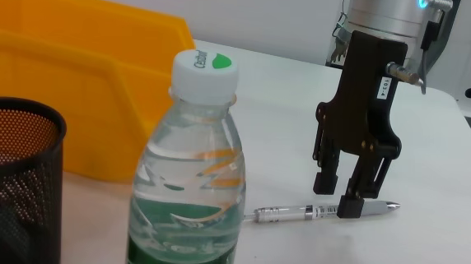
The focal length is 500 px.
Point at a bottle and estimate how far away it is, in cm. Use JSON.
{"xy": [193, 173], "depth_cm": 23.8}
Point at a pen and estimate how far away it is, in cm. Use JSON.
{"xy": [300, 212], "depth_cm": 42.6}
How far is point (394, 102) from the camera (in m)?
0.709
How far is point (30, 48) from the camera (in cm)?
39.0
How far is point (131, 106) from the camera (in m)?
0.390
